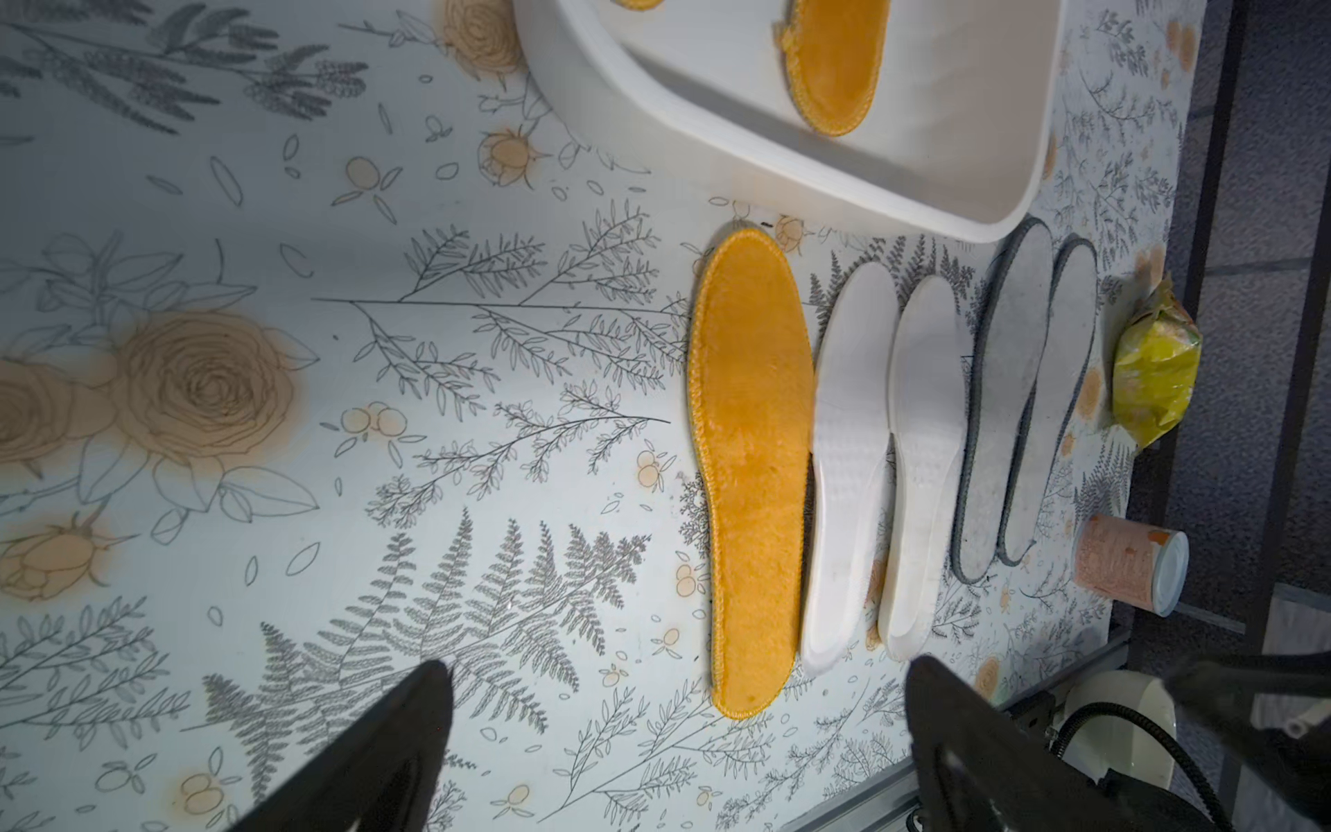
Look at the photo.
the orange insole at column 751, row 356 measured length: 9.5 inches.
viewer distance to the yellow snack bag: 16.3 inches.
